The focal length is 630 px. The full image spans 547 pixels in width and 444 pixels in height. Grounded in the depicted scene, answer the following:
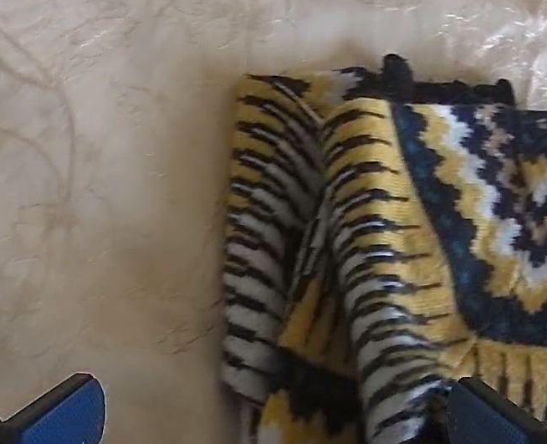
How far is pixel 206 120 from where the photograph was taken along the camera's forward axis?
0.913 ft

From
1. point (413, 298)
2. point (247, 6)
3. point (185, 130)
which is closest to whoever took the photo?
point (413, 298)

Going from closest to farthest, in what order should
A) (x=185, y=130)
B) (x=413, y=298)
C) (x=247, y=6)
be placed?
(x=413, y=298)
(x=185, y=130)
(x=247, y=6)

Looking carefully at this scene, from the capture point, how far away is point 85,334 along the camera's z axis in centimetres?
22.6

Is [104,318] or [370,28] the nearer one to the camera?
[104,318]

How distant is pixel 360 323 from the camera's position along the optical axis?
222 mm

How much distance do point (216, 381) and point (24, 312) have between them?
7.9 cm

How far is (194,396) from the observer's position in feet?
0.766

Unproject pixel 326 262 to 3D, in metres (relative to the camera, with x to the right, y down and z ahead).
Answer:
(0.021, 0.016, 0.245)

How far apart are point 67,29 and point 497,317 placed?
228 mm

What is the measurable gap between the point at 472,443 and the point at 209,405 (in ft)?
0.438

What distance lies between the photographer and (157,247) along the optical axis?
250 mm

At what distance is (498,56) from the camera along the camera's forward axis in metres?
0.372

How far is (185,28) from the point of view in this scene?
292mm

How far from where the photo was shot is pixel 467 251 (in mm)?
253

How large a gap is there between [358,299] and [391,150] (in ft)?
0.232

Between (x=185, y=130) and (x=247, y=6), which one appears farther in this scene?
(x=247, y=6)

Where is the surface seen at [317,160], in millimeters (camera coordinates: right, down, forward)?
(19, -27, 274)

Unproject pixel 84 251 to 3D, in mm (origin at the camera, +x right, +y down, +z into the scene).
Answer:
(-74, 11, 238)

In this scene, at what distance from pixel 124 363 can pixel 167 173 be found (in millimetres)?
82

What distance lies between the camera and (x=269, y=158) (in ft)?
0.869

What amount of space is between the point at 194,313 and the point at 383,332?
2.99 inches

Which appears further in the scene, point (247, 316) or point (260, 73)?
point (260, 73)
